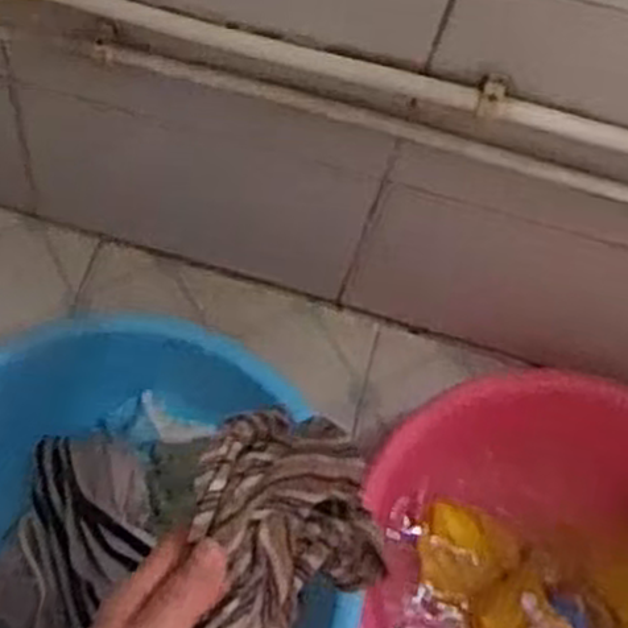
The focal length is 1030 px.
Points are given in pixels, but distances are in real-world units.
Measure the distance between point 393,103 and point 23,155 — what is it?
16.00 inches

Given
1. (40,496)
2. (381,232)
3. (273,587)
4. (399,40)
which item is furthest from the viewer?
(381,232)

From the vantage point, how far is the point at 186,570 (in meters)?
0.44

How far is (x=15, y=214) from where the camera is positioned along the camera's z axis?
104.4 centimetres

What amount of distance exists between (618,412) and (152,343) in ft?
1.29

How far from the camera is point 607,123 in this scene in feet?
2.34

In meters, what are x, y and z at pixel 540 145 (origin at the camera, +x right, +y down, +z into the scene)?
(0.155, -0.119, 0.739)

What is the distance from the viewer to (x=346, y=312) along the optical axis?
102.7 centimetres

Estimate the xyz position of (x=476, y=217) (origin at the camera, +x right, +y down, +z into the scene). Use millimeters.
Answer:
(147, -92, 979)

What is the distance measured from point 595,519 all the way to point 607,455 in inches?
2.11

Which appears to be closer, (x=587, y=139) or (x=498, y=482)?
(x=587, y=139)

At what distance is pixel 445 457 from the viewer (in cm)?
92.0

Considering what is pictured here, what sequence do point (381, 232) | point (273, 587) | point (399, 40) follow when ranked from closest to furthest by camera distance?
point (273, 587)
point (399, 40)
point (381, 232)

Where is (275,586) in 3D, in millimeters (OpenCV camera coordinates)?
(-18, 114, 455)

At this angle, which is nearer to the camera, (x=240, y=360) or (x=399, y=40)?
(x=399, y=40)

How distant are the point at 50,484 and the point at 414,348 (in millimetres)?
378

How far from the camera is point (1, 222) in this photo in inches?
40.75

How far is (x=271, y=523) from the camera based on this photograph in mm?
459

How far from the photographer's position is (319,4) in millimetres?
702

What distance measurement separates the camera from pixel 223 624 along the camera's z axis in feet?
1.46

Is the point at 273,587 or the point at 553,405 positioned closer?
the point at 273,587

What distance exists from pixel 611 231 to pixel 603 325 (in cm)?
9.8

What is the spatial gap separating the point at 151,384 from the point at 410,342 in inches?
10.43
